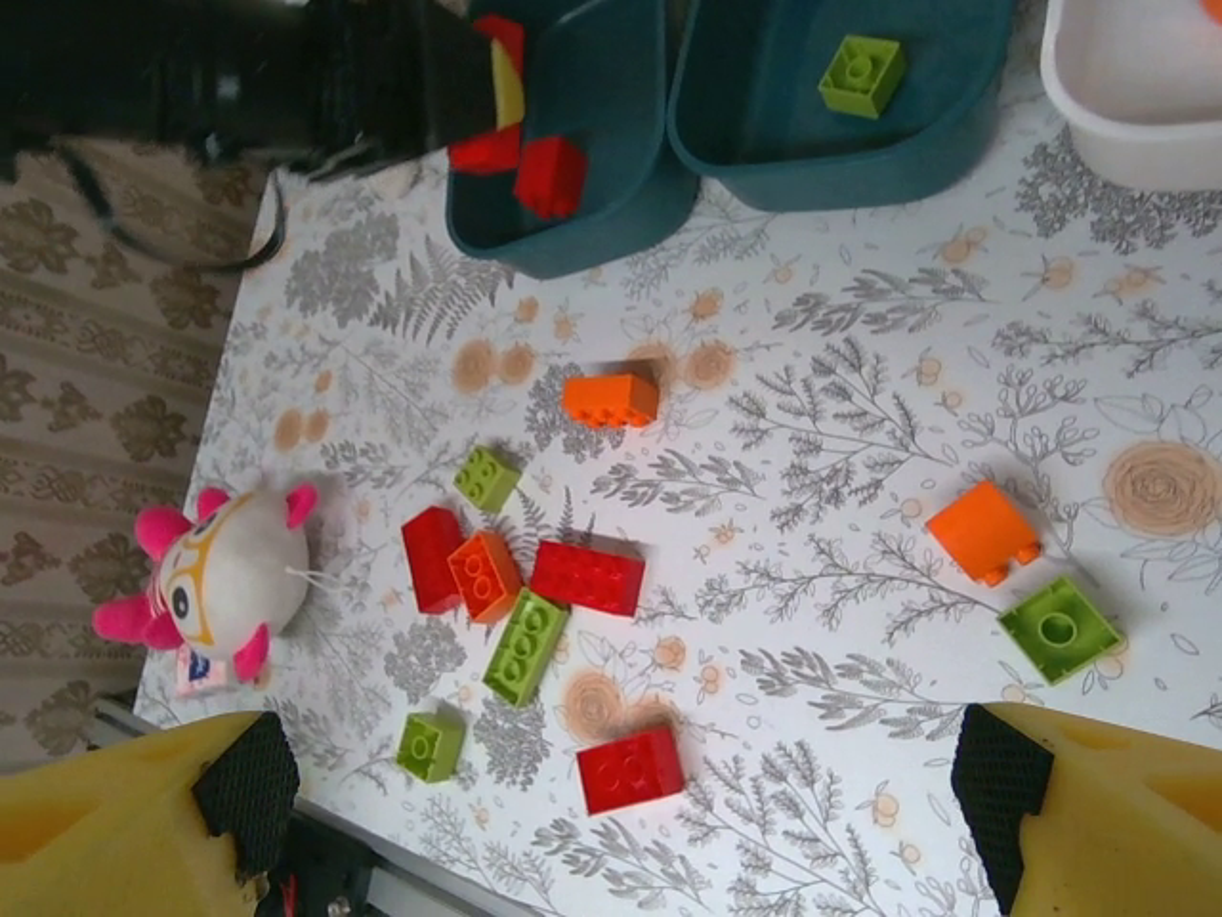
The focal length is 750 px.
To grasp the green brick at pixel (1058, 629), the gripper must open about 3.0 centimeters.
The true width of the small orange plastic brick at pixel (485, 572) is 4.0 centimeters.
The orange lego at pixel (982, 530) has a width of 3.1 centimeters.
